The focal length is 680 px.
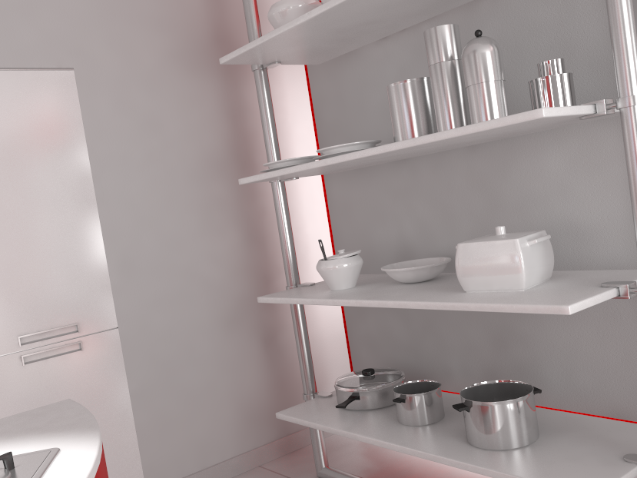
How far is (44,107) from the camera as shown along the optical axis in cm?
293

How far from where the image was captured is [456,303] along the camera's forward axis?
2.05 metres

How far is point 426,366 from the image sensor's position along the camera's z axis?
3001mm

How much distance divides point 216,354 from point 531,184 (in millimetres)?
1749

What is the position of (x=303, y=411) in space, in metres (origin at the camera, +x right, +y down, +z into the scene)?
(-0.06, 0.74, 2.90)

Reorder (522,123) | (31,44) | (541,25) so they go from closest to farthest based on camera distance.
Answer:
(522,123) < (541,25) < (31,44)

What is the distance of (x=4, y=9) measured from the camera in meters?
2.85

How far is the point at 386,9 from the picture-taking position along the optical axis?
241cm

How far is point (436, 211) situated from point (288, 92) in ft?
4.32

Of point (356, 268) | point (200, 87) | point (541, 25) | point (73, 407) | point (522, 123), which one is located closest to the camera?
point (73, 407)

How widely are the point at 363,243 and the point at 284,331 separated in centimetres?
75

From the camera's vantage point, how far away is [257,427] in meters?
3.50

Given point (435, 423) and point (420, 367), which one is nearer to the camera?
point (435, 423)

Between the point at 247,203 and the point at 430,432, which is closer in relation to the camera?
the point at 430,432

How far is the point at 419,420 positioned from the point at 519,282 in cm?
73

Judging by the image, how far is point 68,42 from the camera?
3004 mm

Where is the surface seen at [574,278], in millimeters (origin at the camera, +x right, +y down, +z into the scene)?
(807, 125, 2157)

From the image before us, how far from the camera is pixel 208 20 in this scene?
3449 millimetres

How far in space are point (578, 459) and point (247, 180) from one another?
1.61 m

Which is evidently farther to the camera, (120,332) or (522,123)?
(120,332)

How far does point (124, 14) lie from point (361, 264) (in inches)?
64.4

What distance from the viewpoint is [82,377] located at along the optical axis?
2963 millimetres

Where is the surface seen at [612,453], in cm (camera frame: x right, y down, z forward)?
(88, 64, 203)
